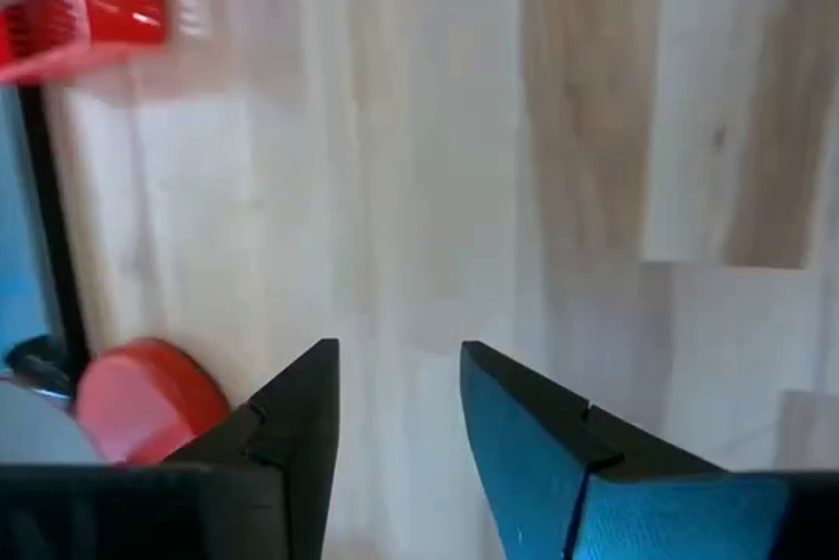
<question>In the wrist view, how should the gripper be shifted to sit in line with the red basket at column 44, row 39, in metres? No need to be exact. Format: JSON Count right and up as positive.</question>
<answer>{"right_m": -0.21, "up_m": 0.09}</answer>
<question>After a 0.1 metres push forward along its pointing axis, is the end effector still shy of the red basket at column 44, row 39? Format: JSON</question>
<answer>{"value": true}</answer>
